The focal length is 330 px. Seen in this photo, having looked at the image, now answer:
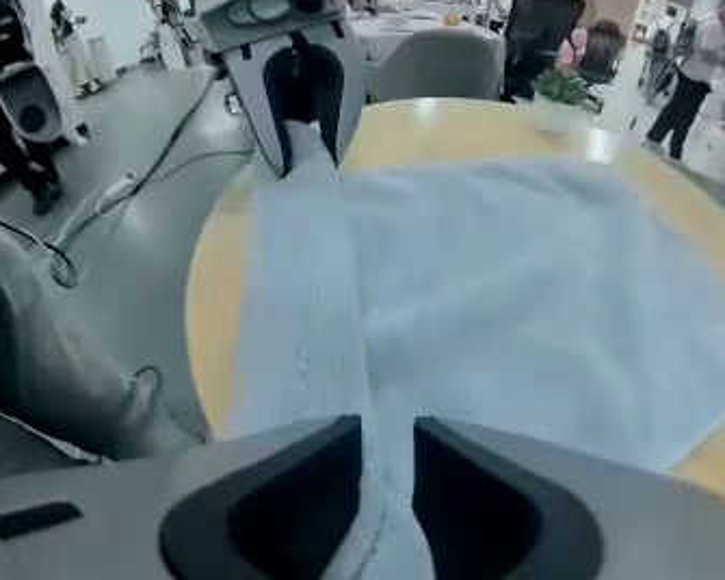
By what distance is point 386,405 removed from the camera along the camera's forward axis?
0.545ft

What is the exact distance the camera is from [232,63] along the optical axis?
0.639 ft

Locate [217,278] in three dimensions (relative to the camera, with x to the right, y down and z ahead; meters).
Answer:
(-0.102, -0.007, 0.223)

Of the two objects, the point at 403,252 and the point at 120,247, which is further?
the point at 120,247

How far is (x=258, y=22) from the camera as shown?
18.3cm

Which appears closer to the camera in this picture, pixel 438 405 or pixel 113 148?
pixel 438 405

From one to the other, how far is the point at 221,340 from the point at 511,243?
0.216m

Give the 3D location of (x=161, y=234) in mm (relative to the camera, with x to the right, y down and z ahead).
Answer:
(-991, -255, 1470)

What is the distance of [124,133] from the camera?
2303 millimetres

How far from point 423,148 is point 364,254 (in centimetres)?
18.6

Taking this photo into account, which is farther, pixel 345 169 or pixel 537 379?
pixel 345 169

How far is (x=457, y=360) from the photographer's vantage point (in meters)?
0.179

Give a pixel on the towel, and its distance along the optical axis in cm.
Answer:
(531, 278), 21.2 cm

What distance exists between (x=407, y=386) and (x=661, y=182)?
42.3 centimetres

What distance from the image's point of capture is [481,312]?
197 millimetres

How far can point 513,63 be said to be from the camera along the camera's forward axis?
1.607 meters

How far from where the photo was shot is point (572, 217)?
257mm

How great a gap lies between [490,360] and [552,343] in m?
0.044
